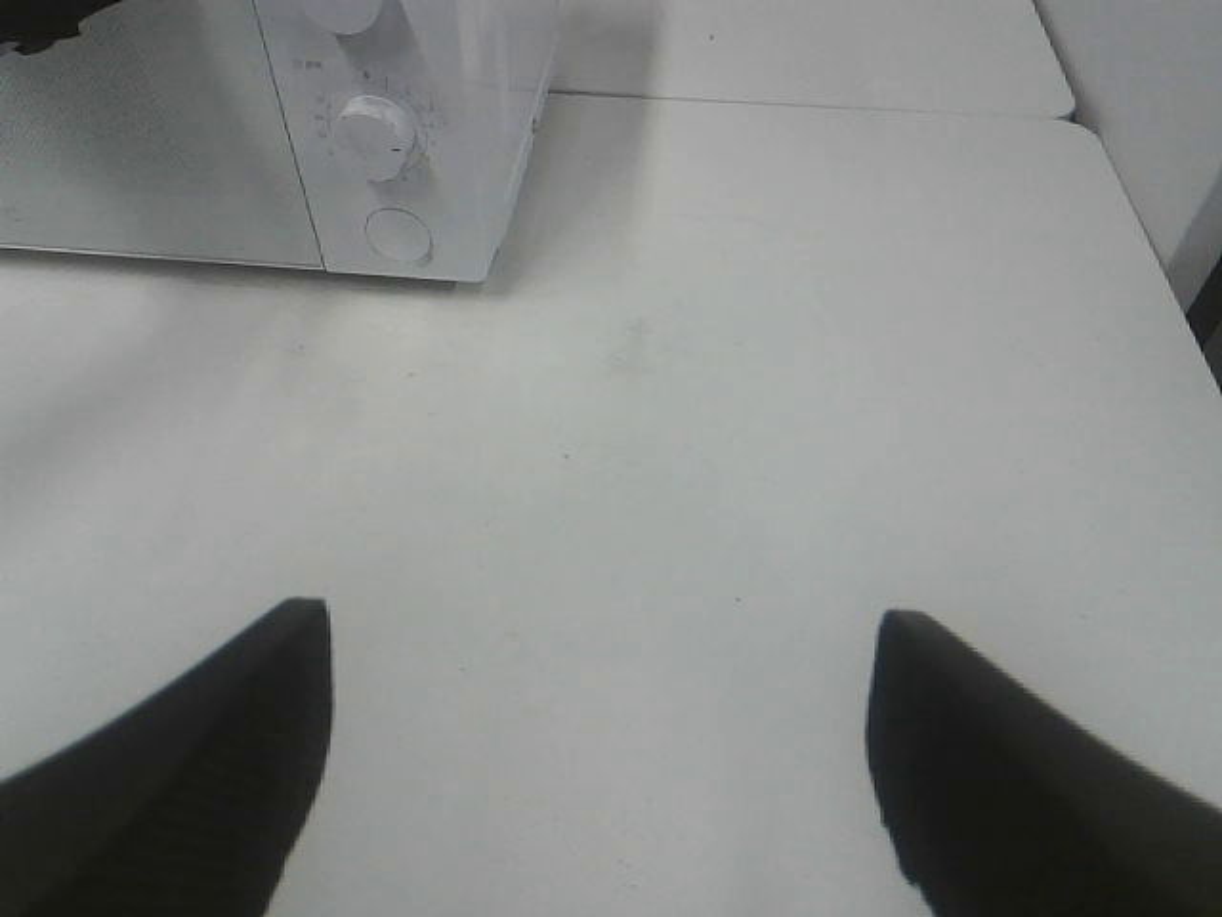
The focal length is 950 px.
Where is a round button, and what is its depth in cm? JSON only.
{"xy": [396, 234], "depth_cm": 51.2}
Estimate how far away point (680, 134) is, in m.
0.658
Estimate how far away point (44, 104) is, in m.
0.474
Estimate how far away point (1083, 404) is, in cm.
48.7
